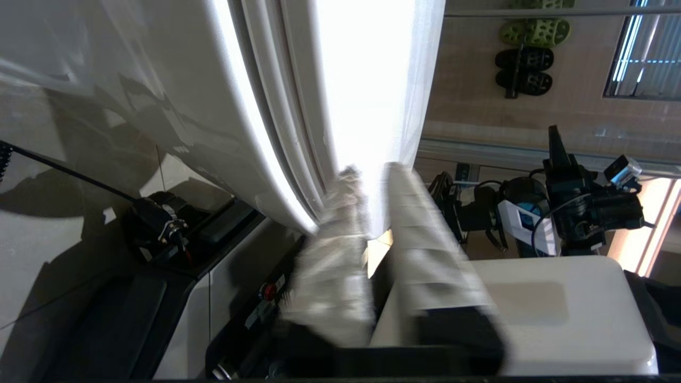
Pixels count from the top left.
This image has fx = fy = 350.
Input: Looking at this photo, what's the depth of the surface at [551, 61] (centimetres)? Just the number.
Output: 139.7
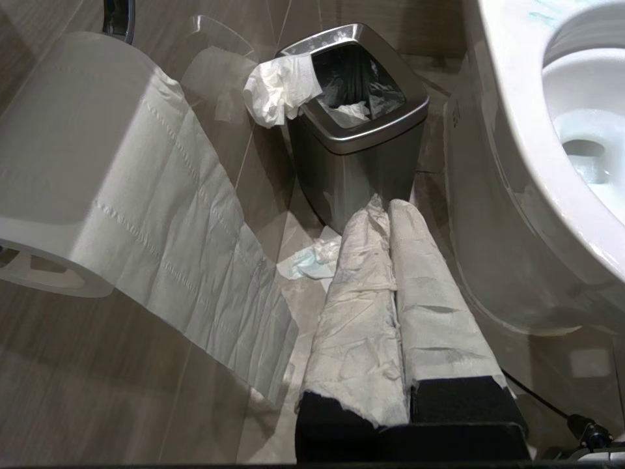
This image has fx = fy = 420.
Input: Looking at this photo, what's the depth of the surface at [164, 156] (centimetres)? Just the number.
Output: 20.7
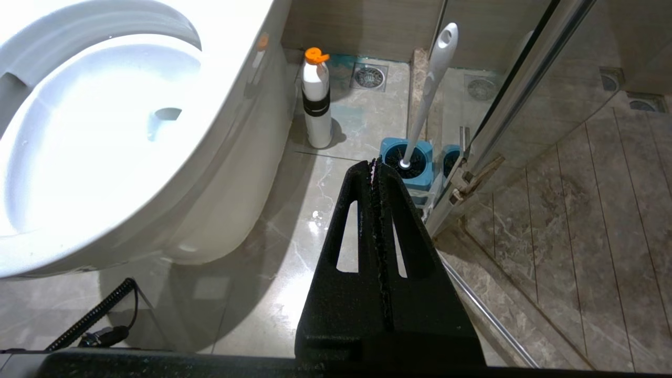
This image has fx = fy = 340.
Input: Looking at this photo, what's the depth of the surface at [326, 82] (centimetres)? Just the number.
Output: 66.9
